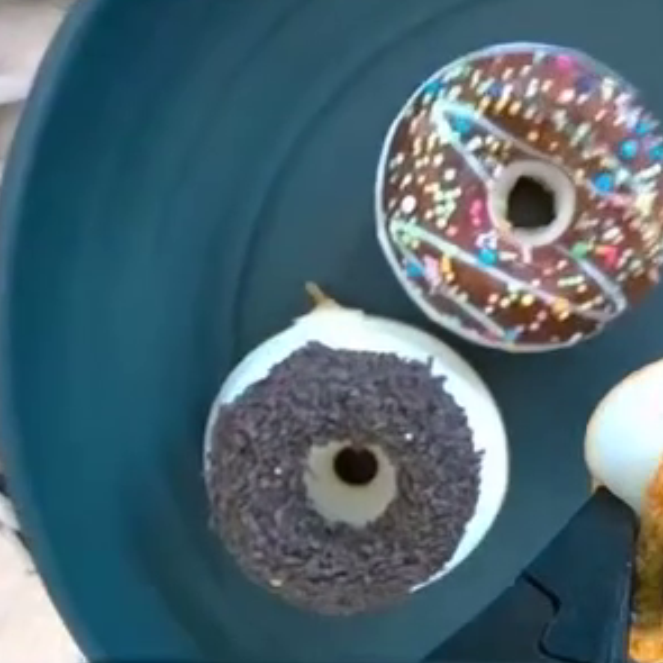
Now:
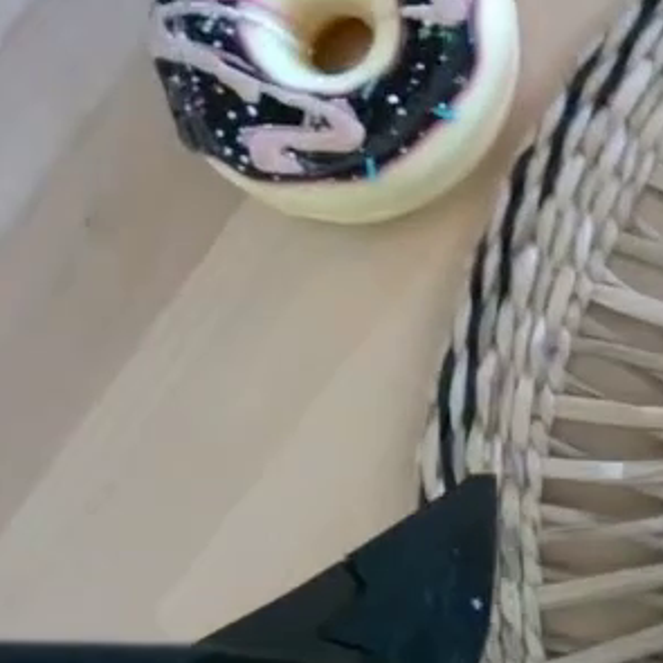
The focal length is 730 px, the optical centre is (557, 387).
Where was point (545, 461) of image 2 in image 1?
out of view
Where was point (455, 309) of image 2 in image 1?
out of view
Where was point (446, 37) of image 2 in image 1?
out of view
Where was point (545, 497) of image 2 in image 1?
out of view
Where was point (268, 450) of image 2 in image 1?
out of view
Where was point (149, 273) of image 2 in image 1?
out of view
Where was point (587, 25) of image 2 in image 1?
out of view
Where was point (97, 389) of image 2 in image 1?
out of view
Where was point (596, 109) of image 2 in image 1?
out of view
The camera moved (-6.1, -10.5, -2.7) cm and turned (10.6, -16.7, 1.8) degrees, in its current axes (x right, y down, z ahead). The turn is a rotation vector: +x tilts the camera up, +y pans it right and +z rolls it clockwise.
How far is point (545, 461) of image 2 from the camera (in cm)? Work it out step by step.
In image 1: out of view, so can't triangulate
Depth ≈ 17.4 cm
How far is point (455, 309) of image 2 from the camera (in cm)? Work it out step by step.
In image 1: out of view, so can't triangulate
Depth ≈ 17.9 cm
